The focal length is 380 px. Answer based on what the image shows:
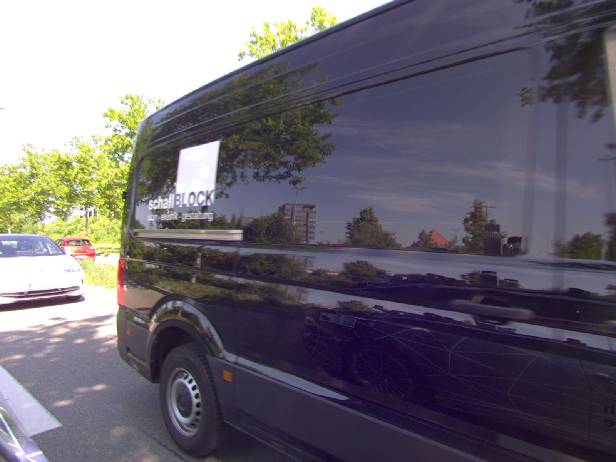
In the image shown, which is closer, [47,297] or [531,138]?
[531,138]

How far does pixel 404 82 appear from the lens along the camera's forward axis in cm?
154

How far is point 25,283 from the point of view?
769 cm

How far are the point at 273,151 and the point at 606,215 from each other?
227 cm

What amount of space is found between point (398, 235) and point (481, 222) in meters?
0.32

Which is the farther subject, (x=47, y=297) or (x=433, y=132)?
(x=47, y=297)

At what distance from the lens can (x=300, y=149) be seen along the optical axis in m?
2.01

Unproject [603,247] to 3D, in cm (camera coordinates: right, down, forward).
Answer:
(193, 11, 251)

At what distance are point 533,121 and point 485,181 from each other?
0.77 feet

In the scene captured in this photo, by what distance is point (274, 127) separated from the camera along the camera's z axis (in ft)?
7.12

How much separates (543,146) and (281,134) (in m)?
1.21

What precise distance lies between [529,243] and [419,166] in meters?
0.47

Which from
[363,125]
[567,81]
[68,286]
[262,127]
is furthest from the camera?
[68,286]

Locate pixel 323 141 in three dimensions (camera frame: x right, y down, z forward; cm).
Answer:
(8, -42, 187)

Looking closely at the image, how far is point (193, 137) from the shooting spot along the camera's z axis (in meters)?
2.70

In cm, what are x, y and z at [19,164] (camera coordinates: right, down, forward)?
(-3493, -778, 4648)

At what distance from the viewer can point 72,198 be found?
130 feet

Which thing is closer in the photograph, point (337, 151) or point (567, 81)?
point (567, 81)

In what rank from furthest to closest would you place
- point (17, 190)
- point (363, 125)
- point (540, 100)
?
point (17, 190) > point (363, 125) > point (540, 100)

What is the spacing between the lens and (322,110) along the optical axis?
1.89 metres

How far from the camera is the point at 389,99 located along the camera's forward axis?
1.60 metres

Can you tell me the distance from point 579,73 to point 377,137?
2.31ft

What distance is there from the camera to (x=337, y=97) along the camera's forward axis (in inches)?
71.1
